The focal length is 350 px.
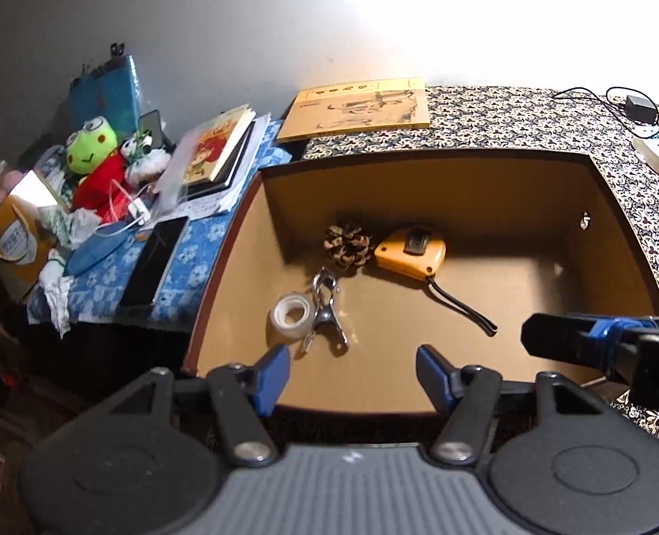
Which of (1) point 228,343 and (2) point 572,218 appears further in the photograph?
(2) point 572,218

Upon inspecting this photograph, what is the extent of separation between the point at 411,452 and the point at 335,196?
11.25 inches

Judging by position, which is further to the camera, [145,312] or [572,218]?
[145,312]

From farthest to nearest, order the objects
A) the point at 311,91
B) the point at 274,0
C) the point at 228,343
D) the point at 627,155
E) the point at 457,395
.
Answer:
1. the point at 311,91
2. the point at 274,0
3. the point at 627,155
4. the point at 228,343
5. the point at 457,395

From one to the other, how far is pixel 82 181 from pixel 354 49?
0.591 meters

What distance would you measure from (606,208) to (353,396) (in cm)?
26.6

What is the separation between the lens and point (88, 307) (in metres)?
0.448

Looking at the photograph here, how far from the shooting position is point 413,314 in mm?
303

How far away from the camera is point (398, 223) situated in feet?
1.123

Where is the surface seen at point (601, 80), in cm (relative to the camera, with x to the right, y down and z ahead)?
(53.2, -37.7, 44.6)

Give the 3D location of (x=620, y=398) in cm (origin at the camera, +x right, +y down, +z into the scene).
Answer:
(24.4, 11.4, 19.8)

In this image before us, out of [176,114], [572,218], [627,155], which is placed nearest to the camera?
[572,218]

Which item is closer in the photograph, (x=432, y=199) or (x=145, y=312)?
(x=432, y=199)

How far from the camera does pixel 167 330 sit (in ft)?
1.335

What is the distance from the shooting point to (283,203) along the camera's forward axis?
0.339 metres

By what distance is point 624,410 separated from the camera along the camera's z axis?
0.191m

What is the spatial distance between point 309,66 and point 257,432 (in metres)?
0.675

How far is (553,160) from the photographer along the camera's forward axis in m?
0.249

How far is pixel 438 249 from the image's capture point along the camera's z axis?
12.42 inches

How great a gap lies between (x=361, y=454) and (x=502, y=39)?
2.220 feet

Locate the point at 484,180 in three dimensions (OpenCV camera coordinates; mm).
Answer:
(139, -80, 283)

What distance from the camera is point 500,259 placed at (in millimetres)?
314

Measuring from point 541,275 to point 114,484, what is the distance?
0.350 m
